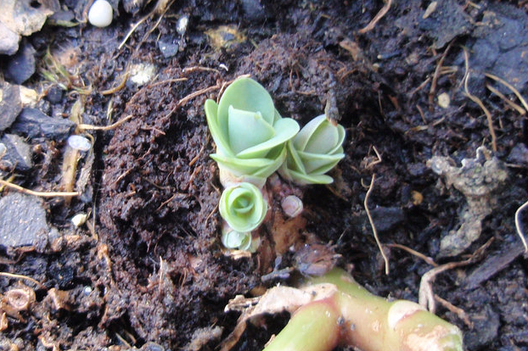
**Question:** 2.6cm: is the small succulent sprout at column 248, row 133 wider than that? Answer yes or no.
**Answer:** no

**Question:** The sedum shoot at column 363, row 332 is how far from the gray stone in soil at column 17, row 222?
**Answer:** roughly 4.6cm

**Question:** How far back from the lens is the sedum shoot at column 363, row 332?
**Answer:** roughly 8.8cm

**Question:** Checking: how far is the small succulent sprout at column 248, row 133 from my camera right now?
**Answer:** roughly 9.0cm

